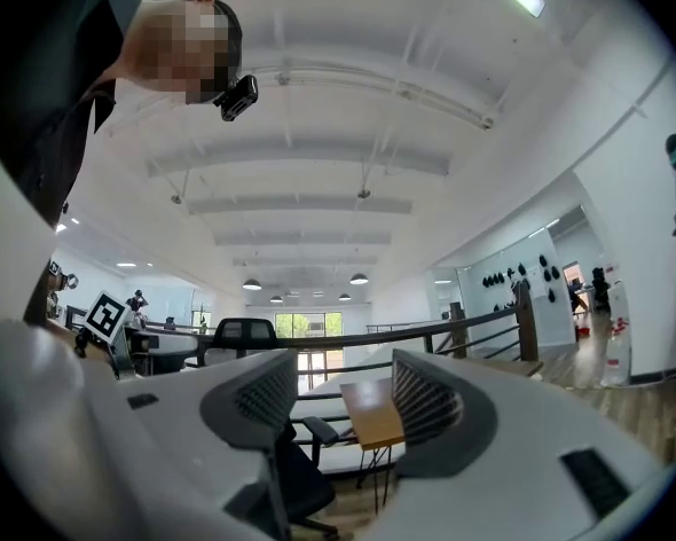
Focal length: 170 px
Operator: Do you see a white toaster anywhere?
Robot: No
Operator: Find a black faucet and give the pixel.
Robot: No black faucet in view
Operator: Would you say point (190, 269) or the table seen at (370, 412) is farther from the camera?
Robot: Point (190, 269)
